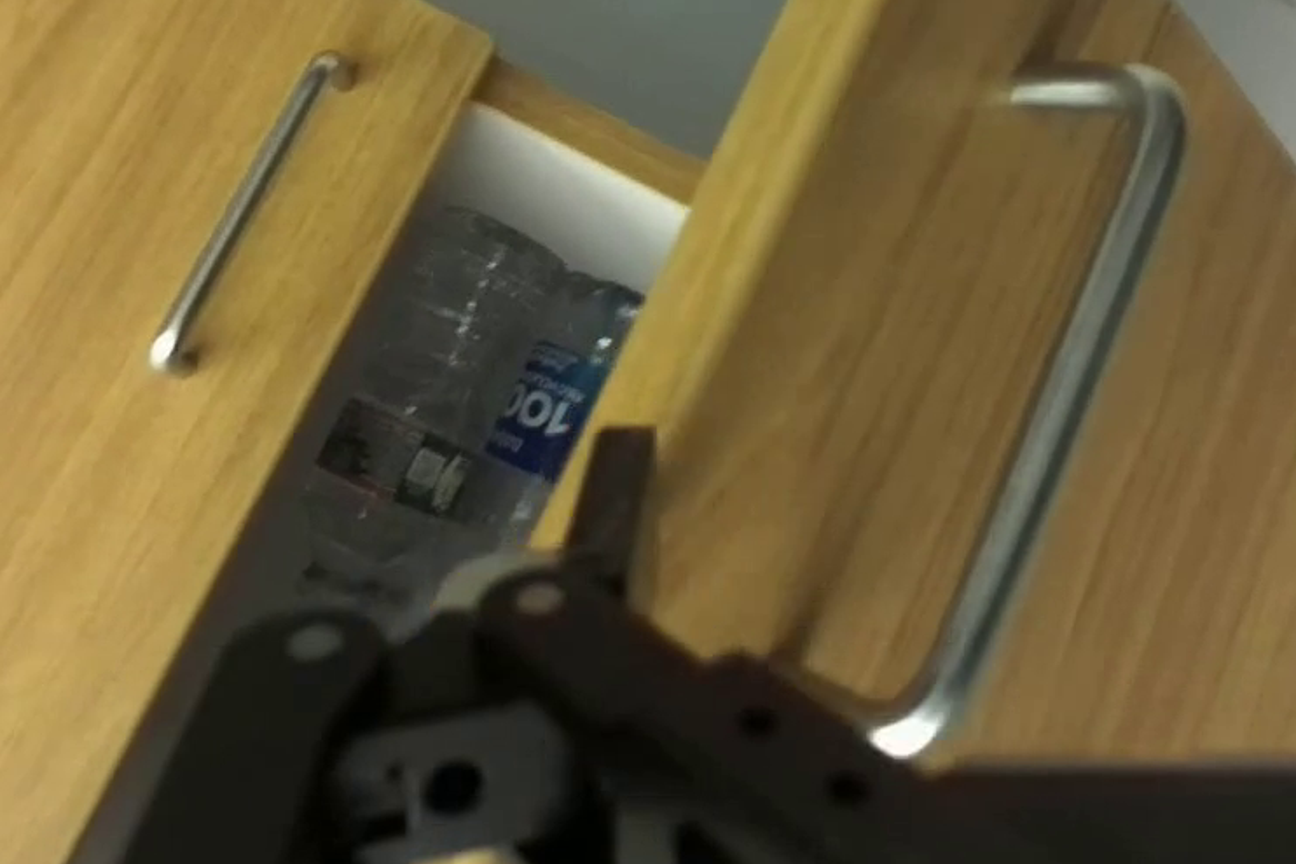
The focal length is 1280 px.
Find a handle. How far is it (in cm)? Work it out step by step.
Position in the image: (332, 68)
Endpoints: (162, 372), (338, 56)
Span in the image = √((338 − 162)² + (372 − 56)²) = 362 px
True span ≈ 10.7 cm
Depth = focal length × true span / span in the image = 1280 × 10.7 / 362 = 37.8 cm
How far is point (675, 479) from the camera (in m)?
0.17
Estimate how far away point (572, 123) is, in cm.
43.1
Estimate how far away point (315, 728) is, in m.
0.10
